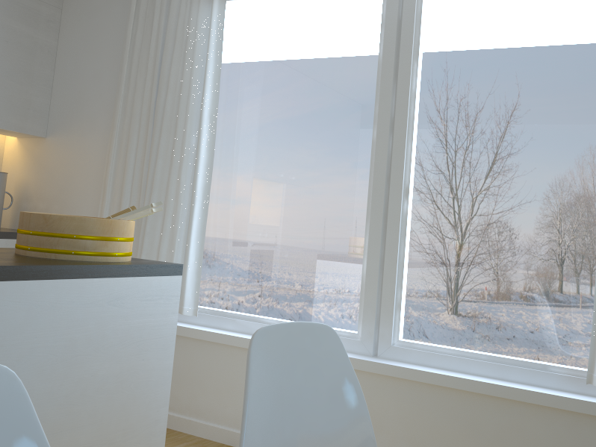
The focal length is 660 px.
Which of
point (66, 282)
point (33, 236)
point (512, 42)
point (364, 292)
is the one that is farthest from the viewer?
point (364, 292)

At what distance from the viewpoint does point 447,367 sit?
299 cm

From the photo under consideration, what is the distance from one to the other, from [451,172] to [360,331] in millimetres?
871

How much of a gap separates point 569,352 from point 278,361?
178cm

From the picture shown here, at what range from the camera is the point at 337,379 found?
61.0 inches

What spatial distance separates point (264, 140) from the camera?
3543 mm

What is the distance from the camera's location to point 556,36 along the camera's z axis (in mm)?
2849

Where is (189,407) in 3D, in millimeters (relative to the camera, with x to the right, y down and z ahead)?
(-570, 962, 3569)

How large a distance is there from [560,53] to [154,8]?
7.37 feet

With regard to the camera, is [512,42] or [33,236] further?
[512,42]

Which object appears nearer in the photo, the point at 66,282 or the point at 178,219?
the point at 66,282

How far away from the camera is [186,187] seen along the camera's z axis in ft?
11.7

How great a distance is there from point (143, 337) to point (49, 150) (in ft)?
7.92

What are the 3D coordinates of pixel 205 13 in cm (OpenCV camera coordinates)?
(-51, -117, 360)

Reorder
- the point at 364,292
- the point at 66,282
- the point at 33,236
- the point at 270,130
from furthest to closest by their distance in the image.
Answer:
the point at 270,130 → the point at 364,292 → the point at 33,236 → the point at 66,282

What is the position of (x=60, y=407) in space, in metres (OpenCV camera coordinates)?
(-0.67, 0.52, 1.92)

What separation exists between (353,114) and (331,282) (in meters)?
0.85

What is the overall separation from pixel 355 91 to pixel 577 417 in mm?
1759

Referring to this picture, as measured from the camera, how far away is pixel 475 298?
2.98 meters

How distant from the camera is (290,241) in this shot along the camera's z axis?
344 centimetres

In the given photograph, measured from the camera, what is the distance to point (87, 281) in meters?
1.97

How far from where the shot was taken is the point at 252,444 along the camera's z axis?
4.41 feet
